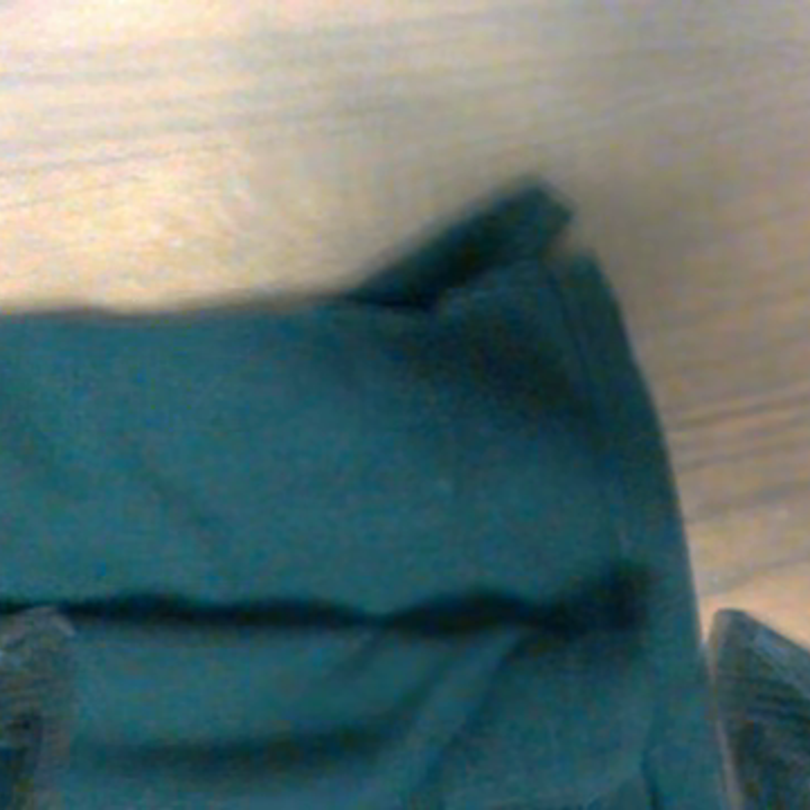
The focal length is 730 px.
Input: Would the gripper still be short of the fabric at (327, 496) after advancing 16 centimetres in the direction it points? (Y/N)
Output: N
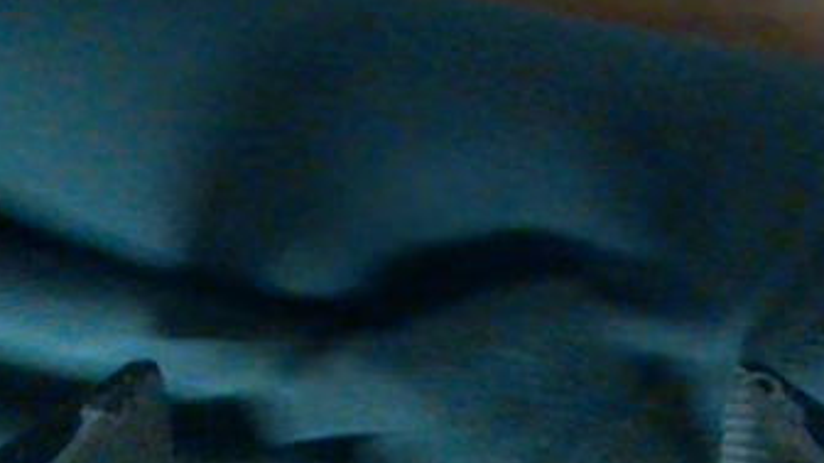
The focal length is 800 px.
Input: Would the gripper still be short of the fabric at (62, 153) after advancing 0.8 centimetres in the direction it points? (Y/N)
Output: Y
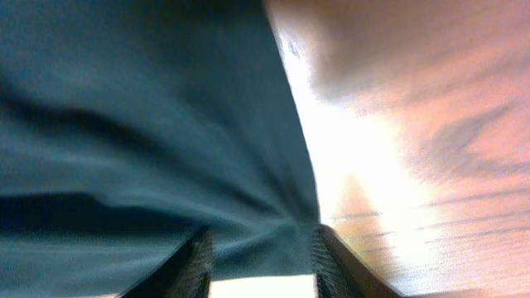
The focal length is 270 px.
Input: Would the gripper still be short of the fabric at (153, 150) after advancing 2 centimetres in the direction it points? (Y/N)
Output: Y
